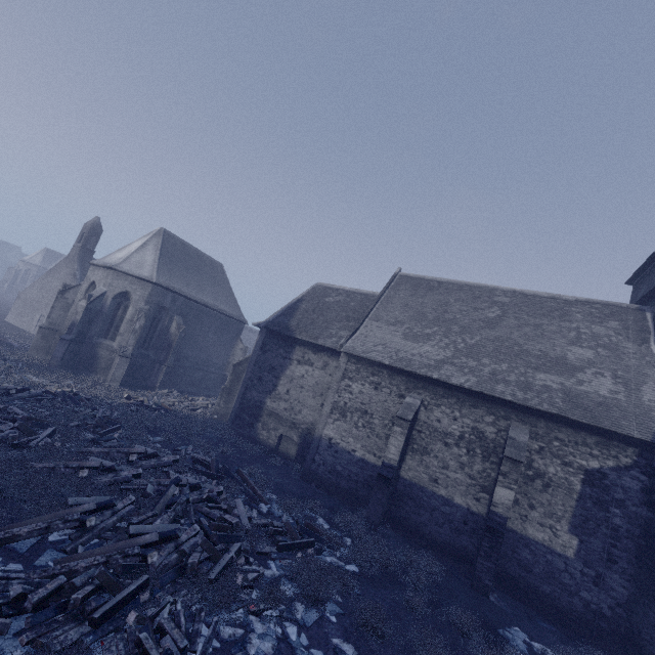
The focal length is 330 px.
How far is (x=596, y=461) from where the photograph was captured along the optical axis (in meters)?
12.0

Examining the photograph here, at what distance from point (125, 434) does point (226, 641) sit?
10.5m

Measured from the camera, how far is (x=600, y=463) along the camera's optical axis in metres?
11.9

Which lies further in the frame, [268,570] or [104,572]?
[268,570]

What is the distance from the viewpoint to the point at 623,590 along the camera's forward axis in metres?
10.8

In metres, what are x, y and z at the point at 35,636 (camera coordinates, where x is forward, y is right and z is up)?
(5.12, -4.57, -4.82)

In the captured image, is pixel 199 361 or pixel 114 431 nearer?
pixel 114 431

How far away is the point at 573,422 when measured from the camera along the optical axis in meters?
12.6

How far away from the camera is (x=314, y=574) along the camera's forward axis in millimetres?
8617

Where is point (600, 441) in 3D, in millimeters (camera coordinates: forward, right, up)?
(12055, 10039, -4200)

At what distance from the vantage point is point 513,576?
1209 centimetres

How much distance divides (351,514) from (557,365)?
10.9 m

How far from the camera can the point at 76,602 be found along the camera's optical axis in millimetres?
5578

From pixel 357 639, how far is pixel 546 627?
7701mm

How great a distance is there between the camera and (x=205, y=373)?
2873 cm

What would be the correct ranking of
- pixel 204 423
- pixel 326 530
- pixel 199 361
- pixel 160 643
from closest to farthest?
pixel 160 643, pixel 326 530, pixel 204 423, pixel 199 361

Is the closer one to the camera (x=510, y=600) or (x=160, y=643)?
(x=160, y=643)

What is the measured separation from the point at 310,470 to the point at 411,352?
791 cm

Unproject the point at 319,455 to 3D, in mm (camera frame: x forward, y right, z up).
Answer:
(16734, -392, -6563)

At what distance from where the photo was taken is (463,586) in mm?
11539

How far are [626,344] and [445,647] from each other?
13974mm

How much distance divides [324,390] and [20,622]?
14.0 m

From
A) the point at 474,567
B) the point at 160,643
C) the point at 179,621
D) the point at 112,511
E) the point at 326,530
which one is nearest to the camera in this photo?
the point at 160,643
